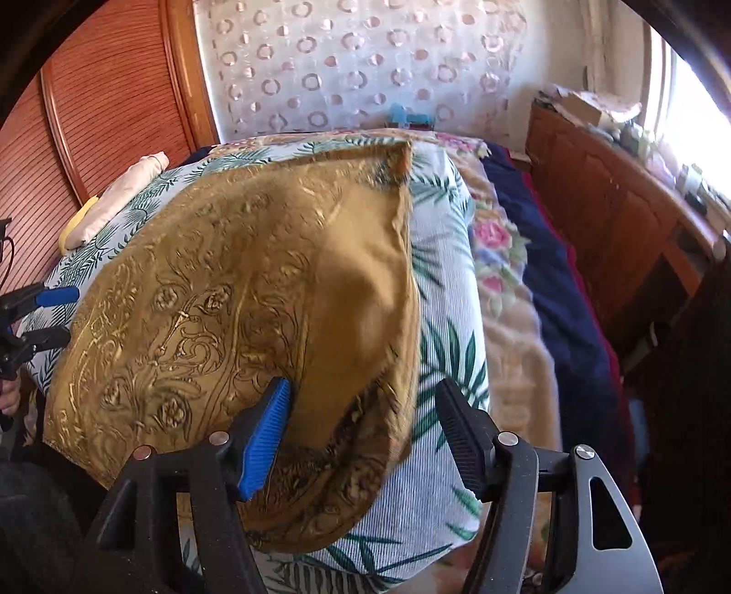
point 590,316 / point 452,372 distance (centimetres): 52.7
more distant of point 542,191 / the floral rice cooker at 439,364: no floral rice cooker in this image
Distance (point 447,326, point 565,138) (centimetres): 170.7
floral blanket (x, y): 499,256
